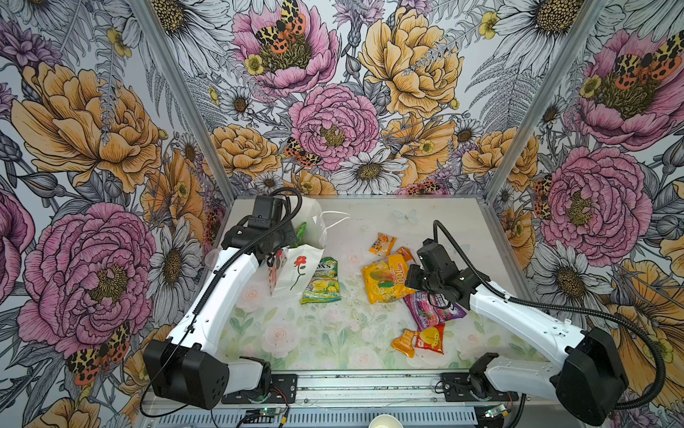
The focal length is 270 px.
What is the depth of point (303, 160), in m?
1.116
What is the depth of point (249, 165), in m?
1.130
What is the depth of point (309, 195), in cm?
126.1
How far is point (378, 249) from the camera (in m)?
1.039
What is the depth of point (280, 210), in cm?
62.3
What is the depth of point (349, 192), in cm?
126.1
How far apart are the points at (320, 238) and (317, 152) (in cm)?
42.0
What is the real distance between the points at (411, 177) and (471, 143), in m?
0.270
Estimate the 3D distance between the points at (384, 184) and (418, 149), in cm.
22.3
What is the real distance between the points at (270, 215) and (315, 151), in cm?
55.9
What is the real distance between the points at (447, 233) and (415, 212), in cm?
59.6
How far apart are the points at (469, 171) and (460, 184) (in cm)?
7.9
